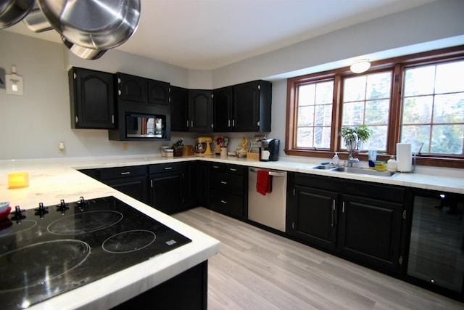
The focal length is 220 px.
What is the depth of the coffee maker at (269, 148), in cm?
317.4
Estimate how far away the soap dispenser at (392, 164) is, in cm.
231.6
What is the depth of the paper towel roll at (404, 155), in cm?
221.7
